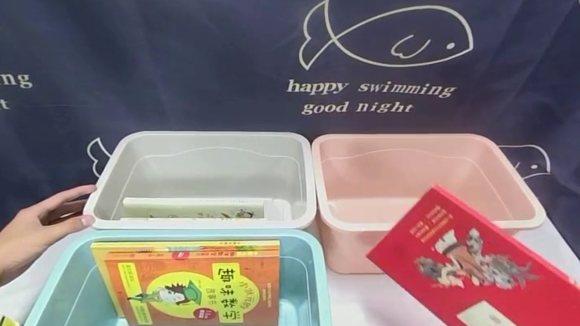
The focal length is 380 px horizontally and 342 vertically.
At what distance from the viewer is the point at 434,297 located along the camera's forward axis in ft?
1.422

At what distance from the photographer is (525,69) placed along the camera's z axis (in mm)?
555

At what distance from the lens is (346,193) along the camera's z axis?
0.766m

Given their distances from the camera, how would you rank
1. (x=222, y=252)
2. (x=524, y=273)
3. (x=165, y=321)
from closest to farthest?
(x=524, y=273) → (x=222, y=252) → (x=165, y=321)

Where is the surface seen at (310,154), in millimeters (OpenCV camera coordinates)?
(34, -16, 625)

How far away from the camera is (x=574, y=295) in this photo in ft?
1.047

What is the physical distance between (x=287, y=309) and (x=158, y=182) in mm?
351

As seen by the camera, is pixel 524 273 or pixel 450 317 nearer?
pixel 524 273

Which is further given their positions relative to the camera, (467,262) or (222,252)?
(222,252)

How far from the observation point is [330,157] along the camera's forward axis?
0.698 meters

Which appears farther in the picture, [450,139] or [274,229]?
[450,139]

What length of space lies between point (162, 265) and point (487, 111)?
56.1 cm

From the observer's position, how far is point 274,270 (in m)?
0.502

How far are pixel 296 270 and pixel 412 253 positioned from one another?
179mm

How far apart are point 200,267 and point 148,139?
0.289 m

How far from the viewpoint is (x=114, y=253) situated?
0.479 meters

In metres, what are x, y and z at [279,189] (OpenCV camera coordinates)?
(-0.020, 0.058, 0.752)

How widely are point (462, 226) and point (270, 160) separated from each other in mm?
410

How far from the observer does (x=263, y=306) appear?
1.776ft

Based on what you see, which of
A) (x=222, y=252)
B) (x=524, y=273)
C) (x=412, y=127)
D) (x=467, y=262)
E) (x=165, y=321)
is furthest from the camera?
(x=412, y=127)

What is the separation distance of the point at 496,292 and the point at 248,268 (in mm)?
284

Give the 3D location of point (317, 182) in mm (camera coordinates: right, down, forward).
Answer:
(41, 33, 576)

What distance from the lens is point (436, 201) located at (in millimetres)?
367
